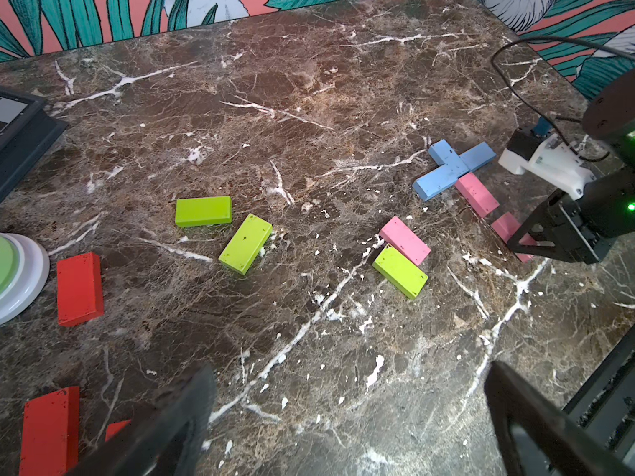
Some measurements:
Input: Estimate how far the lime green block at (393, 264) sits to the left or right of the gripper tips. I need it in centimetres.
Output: right: 5 centimetres
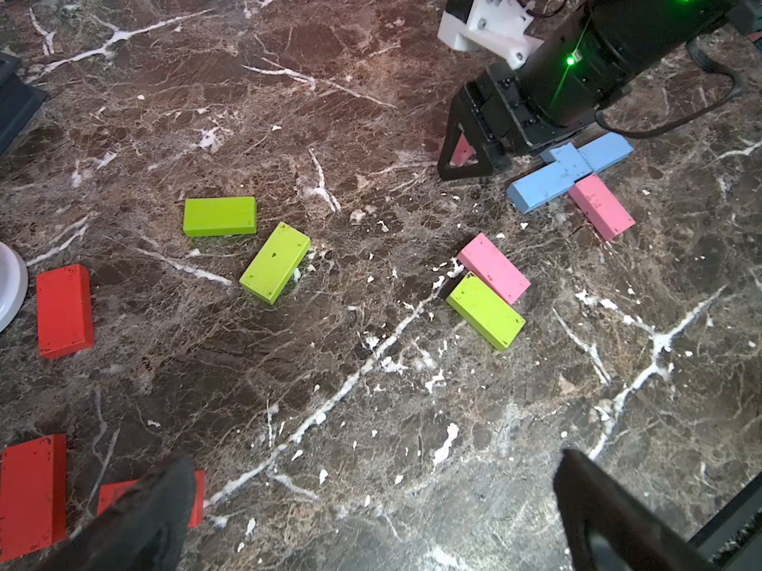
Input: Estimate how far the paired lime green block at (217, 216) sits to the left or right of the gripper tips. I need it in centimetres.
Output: left: 13 centimetres
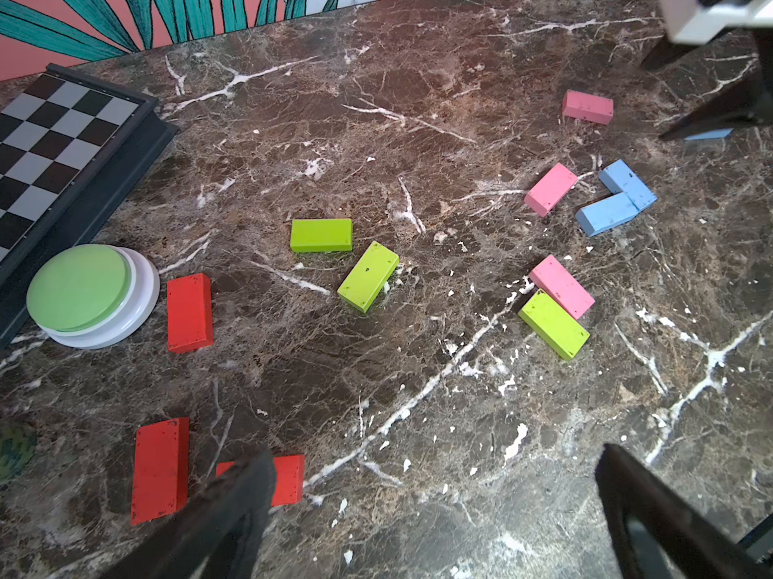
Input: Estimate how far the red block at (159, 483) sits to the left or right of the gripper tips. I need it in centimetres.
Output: left: 20 centimetres
